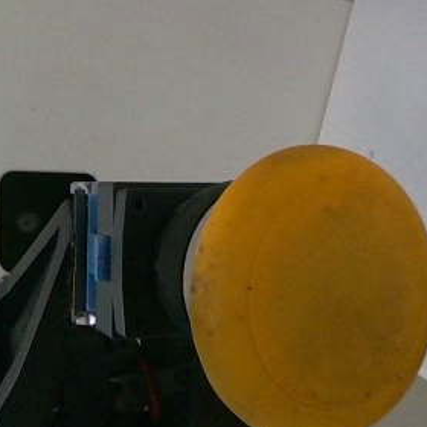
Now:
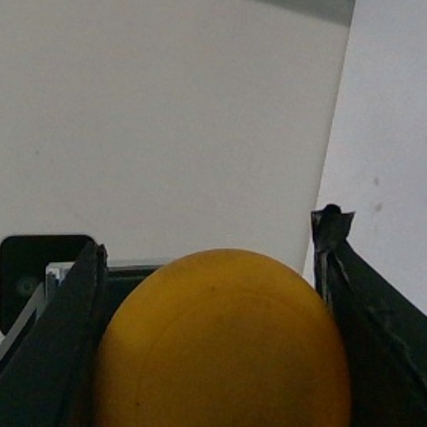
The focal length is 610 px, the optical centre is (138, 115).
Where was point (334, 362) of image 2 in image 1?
on the gripper
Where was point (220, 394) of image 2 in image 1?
moved
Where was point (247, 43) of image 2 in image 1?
[250, 12]
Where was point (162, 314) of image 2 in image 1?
moved
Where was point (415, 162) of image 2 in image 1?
[412, 135]
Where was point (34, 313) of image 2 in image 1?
[57, 232]
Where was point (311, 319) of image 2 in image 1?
moved
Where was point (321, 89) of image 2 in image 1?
[320, 62]
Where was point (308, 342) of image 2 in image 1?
moved
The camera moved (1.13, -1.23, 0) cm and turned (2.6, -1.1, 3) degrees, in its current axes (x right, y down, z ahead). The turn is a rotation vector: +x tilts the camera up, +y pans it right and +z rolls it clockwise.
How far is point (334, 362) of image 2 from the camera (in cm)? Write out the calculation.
Same point in image 1: it moves with the camera, so can't triangulate
Estimated depth: about 8.2 cm
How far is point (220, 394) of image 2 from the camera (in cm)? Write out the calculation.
Same point in image 1: it moved, so can't triangulate
Estimated depth: about 7.6 cm
